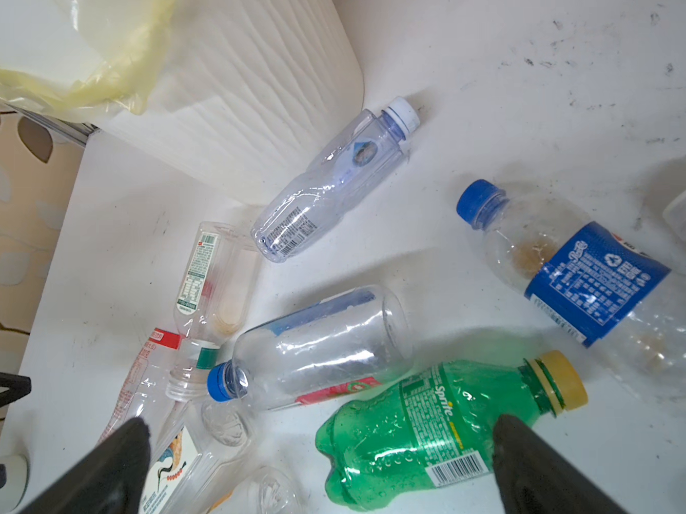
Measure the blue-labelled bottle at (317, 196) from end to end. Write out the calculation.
True span ≈ 18.2 cm
Edges: (260, 251), (412, 108)
Apparent span = √((412 - 260)² + (251 - 108)²) = 209 px
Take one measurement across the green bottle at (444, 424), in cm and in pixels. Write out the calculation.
True span ≈ 15.3 cm
Edges: (331, 461), (580, 381)
Apparent span = √((580 - 331)² + (461 - 381)²) = 262 px
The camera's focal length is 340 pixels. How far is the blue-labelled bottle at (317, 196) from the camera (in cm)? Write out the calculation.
Distance from the camera = focal length · true span / apparent span = 340 · 18.2 / 209 = 29.6 cm
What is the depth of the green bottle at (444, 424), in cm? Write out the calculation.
Distance from the camera = focal length · true span / apparent span = 340 · 15.3 / 262 = 19.9 cm
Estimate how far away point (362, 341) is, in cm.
23.3
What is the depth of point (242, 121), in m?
0.274
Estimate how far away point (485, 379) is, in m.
0.207
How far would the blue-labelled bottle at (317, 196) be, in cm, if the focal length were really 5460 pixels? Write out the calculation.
Distance from the camera = focal length · true span / apparent span = 5460 · 18.2 / 209 = 475.5 cm
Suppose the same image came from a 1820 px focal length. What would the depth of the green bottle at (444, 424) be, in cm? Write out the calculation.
Distance from the camera = focal length · true span / apparent span = 1820 · 15.3 / 262 = 106.3 cm
